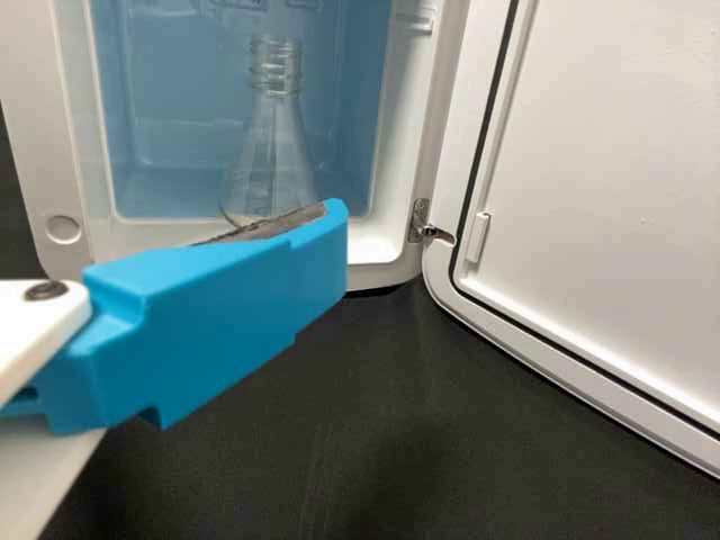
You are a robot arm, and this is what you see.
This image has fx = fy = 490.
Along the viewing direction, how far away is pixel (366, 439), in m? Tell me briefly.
In camera coordinates, pixel (366, 439) has a depth of 0.255 m.
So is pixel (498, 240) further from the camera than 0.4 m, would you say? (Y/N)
N
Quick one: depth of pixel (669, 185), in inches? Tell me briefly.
Pixel (669, 185) has a depth from the camera of 9.2 in.
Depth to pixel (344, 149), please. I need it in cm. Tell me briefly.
The camera sees pixel (344, 149) at a depth of 50.9 cm.
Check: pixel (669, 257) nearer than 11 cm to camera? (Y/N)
N
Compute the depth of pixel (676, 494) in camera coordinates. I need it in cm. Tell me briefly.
Relative to the camera, pixel (676, 494) sits at a depth of 24.2 cm.
